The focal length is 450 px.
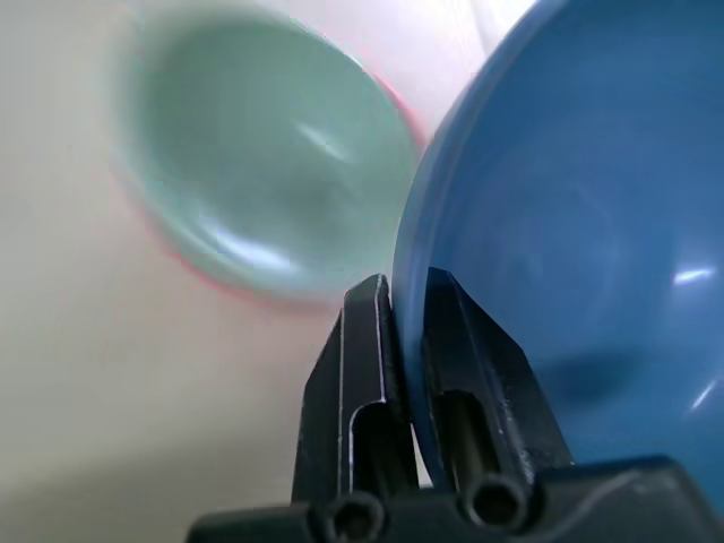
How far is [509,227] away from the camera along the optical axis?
0.122 metres

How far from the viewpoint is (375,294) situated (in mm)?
79

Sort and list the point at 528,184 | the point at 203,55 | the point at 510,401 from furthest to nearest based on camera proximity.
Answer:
the point at 203,55 > the point at 528,184 > the point at 510,401

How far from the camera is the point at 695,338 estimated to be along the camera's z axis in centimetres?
14.9

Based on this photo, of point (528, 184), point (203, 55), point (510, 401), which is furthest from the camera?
point (203, 55)

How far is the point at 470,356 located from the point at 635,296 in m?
0.107

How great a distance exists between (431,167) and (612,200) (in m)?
0.089

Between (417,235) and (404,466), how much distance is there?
34mm

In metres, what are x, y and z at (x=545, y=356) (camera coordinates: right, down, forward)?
(0.059, 0.027, 0.139)

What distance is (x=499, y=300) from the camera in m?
0.129

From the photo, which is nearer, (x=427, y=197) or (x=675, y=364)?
(x=427, y=197)

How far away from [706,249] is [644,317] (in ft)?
0.098

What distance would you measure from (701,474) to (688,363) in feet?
0.115

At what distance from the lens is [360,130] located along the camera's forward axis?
0.255 meters

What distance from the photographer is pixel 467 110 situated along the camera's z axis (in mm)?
67

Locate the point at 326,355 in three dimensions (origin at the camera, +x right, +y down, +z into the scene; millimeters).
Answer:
(-5, 13, 71)

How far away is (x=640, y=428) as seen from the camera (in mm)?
148

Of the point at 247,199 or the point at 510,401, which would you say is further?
the point at 247,199

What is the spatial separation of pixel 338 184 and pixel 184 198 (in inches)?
3.22

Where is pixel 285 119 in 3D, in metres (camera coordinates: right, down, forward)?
(-0.038, -0.081, 0.237)

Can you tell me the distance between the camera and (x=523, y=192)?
0.119 meters

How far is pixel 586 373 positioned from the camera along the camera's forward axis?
0.143 meters

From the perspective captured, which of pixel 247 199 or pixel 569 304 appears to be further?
pixel 247 199
